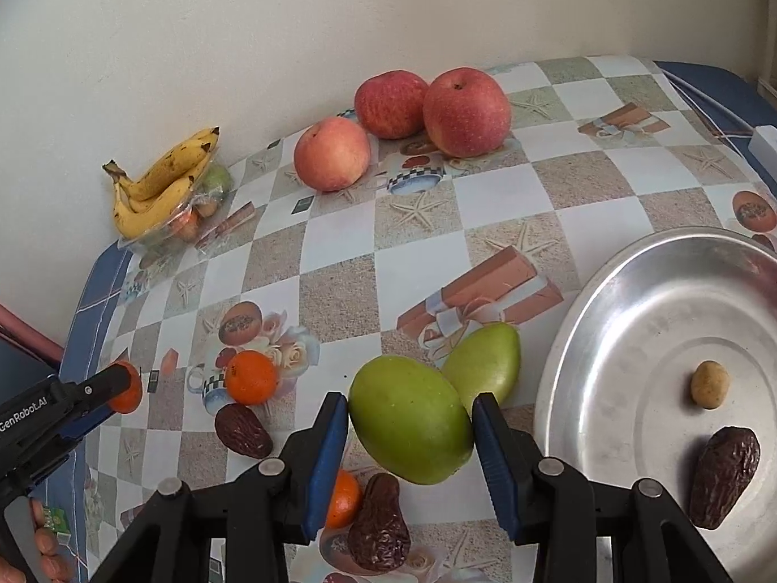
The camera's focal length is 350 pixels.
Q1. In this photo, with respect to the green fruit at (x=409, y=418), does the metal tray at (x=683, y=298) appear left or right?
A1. Right

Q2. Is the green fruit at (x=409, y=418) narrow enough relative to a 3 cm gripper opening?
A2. No

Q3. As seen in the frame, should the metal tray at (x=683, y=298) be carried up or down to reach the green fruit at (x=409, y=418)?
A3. Down

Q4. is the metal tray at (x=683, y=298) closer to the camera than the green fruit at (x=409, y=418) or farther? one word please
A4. Farther

